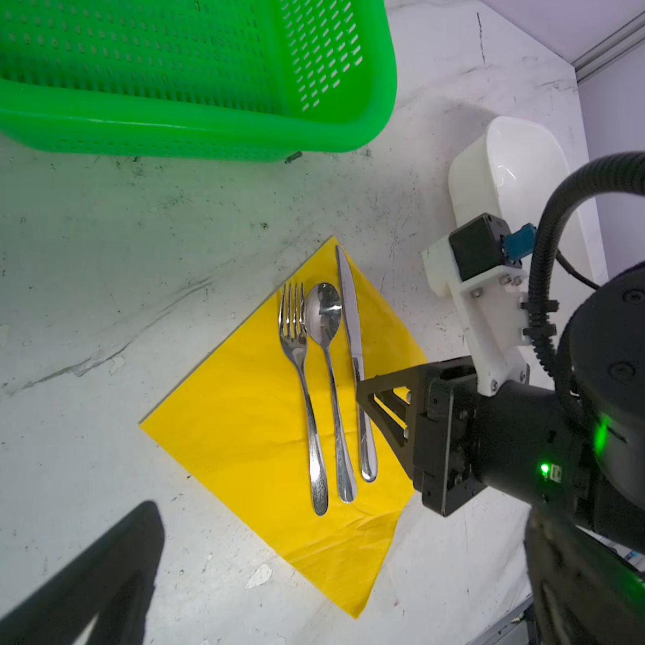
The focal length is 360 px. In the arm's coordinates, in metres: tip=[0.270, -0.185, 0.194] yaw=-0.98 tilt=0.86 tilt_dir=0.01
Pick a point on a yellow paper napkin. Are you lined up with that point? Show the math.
Yellow paper napkin: at (230, 424)
Spot straight below the gripper: (202, 454)
Gap right in the picture ~ 0.018 m
Gap up in the picture ~ 0.017 m
Picture right, in the arm's axes = (cos(yaw), sin(yaw)) = (cos(-0.98), sin(-0.98)) = (0.557, -0.830)
Picture up, in the arm's axes = (-sin(yaw), cos(yaw)) = (0.830, 0.557)
Move = gap right * picture right + gap up * picture up = 0.018 * (0.557, -0.830) + 0.017 * (0.830, 0.557) = (0.024, -0.005) m
Target = tip + move = (0.270, -0.185) + (0.024, -0.005) = (0.294, -0.190) m
Distance to move = sqrt(0.024**2 + (-0.005)**2) = 0.025 m
Lined up (within 0.02 m)? 0.025 >= 0.02, so no
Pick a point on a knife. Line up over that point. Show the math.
Knife: at (366, 442)
Spot straight below the gripper: (202, 454)
Gap right in the picture ~ 0.130 m
Gap up in the picture ~ 0.001 m
Picture right, in the arm's axes = (cos(yaw), sin(yaw)) = (cos(-0.98), sin(-0.98)) = (0.557, -0.830)
Picture up, in the arm's axes = (-sin(yaw), cos(yaw)) = (0.830, 0.557)
Move = gap right * picture right + gap up * picture up = 0.130 * (0.557, -0.830) + 0.001 * (0.830, 0.557) = (0.073, -0.107) m
Target = tip + move = (0.270, -0.185) + (0.073, -0.107) = (0.343, -0.292) m
Distance to move = sqrt(0.073**2 + (-0.107)**2) = 0.130 m
Lined up before moving (within 0.02 m)? 0.130 >= 0.02, so no
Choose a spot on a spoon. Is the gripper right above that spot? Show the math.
Spoon: at (323, 314)
Spot straight below the gripper: (202, 454)
Gap right in the picture ~ 0.082 m
Gap up in the picture ~ 0.095 m
Picture right, in the arm's axes = (cos(yaw), sin(yaw)) = (cos(-0.98), sin(-0.98)) = (0.557, -0.830)
Picture up, in the arm's axes = (-sin(yaw), cos(yaw)) = (0.830, 0.557)
Move = gap right * picture right + gap up * picture up = 0.082 * (0.557, -0.830) + 0.095 * (0.830, 0.557) = (0.125, -0.015) m
Target = tip + move = (0.270, -0.185) + (0.125, -0.015) = (0.395, -0.200) m
Distance to move = sqrt(0.125**2 + (-0.015)**2) = 0.126 m
Lined up (within 0.02 m)? 0.126 >= 0.02, so no
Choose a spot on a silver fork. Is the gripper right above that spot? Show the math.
Silver fork: at (291, 310)
Spot straight below the gripper: (202, 454)
Gap right in the picture ~ 0.058 m
Gap up in the picture ~ 0.097 m
Picture right, in the arm's axes = (cos(yaw), sin(yaw)) = (cos(-0.98), sin(-0.98)) = (0.557, -0.830)
Picture up, in the arm's axes = (-sin(yaw), cos(yaw)) = (0.830, 0.557)
Move = gap right * picture right + gap up * picture up = 0.058 * (0.557, -0.830) + 0.097 * (0.830, 0.557) = (0.113, 0.006) m
Target = tip + move = (0.270, -0.185) + (0.113, 0.006) = (0.383, -0.179) m
Distance to move = sqrt(0.113**2 + 0.006**2) = 0.113 m
Lined up (within 0.02 m)? 0.113 >= 0.02, so no
